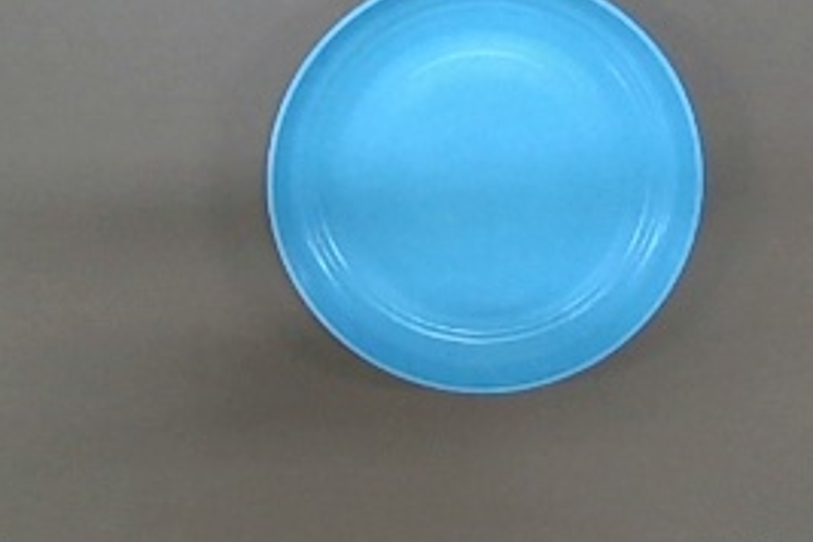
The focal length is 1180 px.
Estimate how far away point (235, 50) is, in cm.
54.8
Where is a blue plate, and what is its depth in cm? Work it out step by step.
Location: (482, 184)
Edges: (269, 179), (701, 179)
Apparent size = 701 - 269 = 432 px
Physical size ~ 19.6 cm
Distance = focal length * physical size / apparent size = 1180 * 19.6 / 432 = 53.5 cm
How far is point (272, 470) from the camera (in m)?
0.579
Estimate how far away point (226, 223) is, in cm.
56.0
